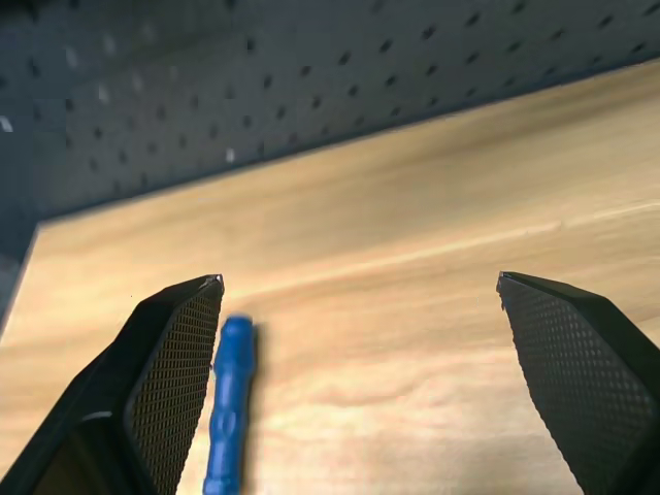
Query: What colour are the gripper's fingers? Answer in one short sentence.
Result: The gripper's fingers are black.
Query: Please compare pixel (561, 125) and the spot at (229, 405) and say which is nearer to the camera.
Result: the spot at (229, 405)
Query: Range to pixel (169, 19) (centimeters)?
Result: 20.6 cm
Query: From where this photo was taken, how far away is pixel (592, 168) (centimeters)?
Result: 22.9 cm
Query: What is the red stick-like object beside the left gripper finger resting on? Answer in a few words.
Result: It's blue, on a wooden surface.
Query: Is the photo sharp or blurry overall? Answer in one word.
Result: Blurry
